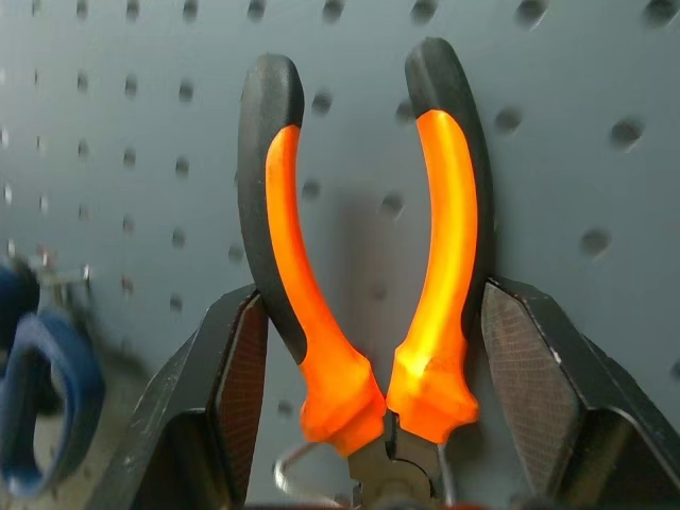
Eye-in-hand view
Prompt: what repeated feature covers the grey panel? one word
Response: Holes

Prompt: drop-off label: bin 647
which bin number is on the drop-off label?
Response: The drop-off label says bin 647.

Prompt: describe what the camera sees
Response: A pair of pliers with orange and black handles hangs on a grey pegboard between two dark gripper fingers, with a blue handled item off to the left.

Prompt: checking depth order, the surface at (17,352) or the surface at (657,273) nearer the camera?
Response: The surface at (657,273) is nearer.

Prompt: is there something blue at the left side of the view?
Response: Yes, there is.

Prompt: Guess how far the pliers located at (444,271) is from the lens.
Response: Approximately 9.0cm.

Prompt: Where along the depth axis is the surface at (184,43), counting from the camera?
Response: 13.2cm or so.

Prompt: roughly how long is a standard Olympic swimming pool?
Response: An Olympic pool is 50 metres long.

